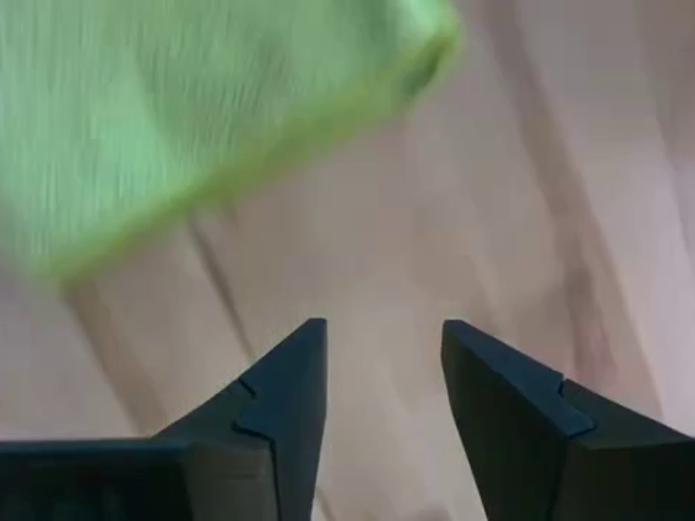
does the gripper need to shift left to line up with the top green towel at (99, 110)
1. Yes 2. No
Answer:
1
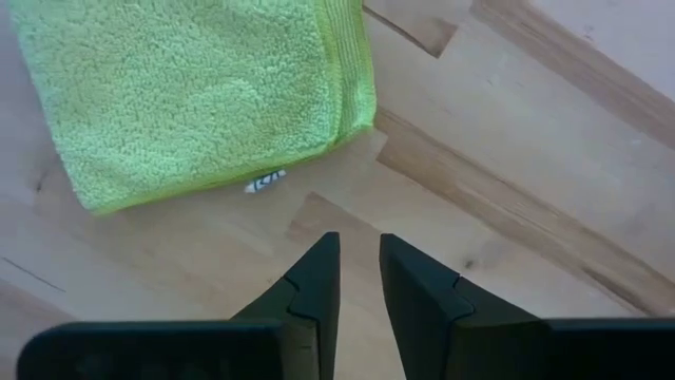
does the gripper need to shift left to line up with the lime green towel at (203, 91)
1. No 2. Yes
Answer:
2
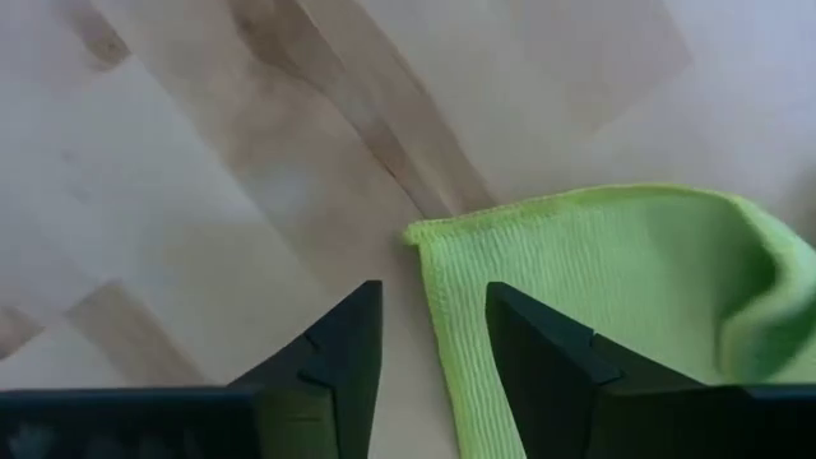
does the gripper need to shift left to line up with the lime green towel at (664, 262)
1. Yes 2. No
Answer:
2
